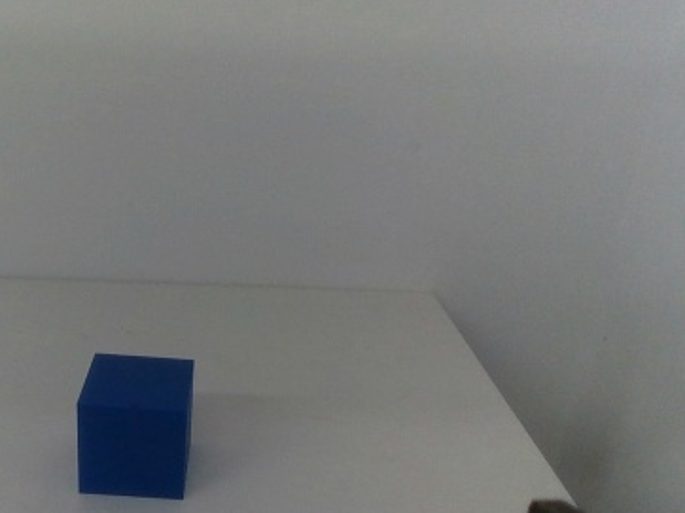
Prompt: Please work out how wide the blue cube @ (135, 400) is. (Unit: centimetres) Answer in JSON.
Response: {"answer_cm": 5.2}

